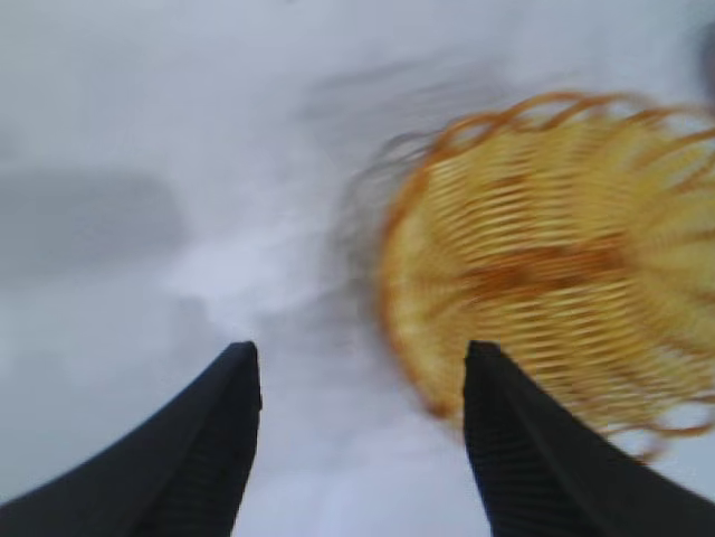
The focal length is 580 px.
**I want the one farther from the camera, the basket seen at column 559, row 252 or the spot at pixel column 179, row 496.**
The basket seen at column 559, row 252.

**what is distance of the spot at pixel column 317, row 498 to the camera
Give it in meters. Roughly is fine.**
0.20 meters.

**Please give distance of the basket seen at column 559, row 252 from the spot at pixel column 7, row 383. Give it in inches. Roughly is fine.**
7 inches.

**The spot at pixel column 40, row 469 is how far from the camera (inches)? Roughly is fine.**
7 inches.

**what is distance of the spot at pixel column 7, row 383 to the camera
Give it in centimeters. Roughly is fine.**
18 centimeters.

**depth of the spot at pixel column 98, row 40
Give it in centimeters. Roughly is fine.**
19 centimeters.

